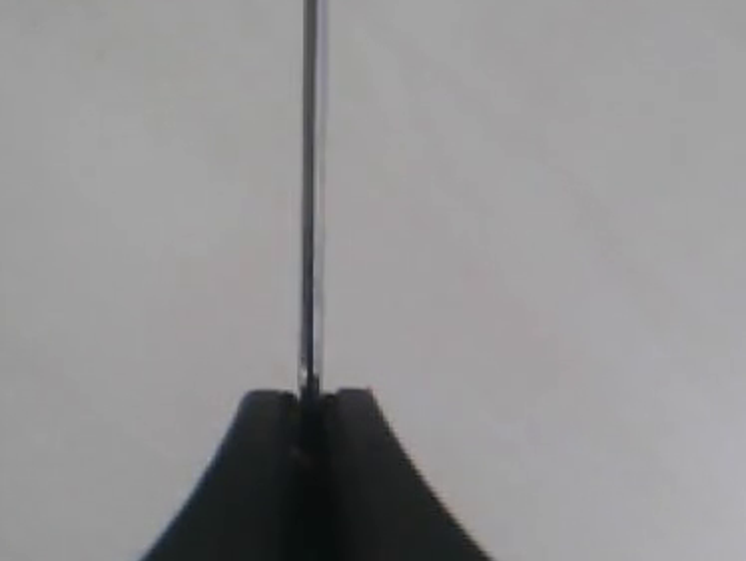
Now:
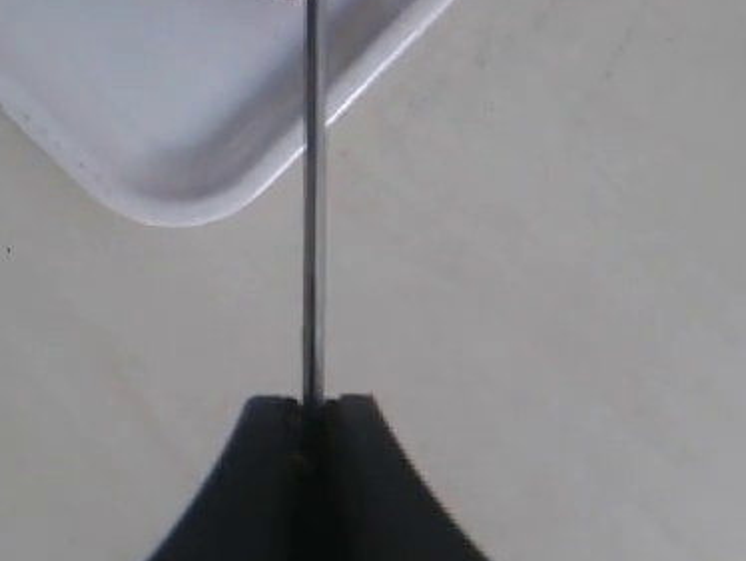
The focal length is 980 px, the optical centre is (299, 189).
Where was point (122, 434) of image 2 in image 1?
out of view
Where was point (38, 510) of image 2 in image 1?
[59, 14]
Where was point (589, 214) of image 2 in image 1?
out of view
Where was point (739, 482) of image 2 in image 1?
out of view
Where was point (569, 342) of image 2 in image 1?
out of view
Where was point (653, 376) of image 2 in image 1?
out of view
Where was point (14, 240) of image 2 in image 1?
out of view
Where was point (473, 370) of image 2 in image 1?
out of view
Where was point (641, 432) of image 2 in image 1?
out of view
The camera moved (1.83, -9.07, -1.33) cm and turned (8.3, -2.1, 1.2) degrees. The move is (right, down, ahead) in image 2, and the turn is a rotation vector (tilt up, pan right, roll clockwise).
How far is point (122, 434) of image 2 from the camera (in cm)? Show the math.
In image 1: out of view, so can't triangulate
Depth ≈ 25.7 cm
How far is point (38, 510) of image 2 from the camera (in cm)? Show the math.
In image 1: (59, 14)
Lens distortion: small
Without the rotation = (59, 14) rotated by (-8.3, 2.1, -1.2) degrees = (98, 163)
Parallax in y = 163 − 510 = -347 px
Pixels from centre = 163 − 189 = -26 px
Depth = (focal length × move down − pixels from centre × move ahead) / parallax = (980 × (-9.07) − (-26) × (-1.33)) / (-347) = (-8888.6 − 34.58) / (-347) = -8923.18 / (-347) = 25.7 cm
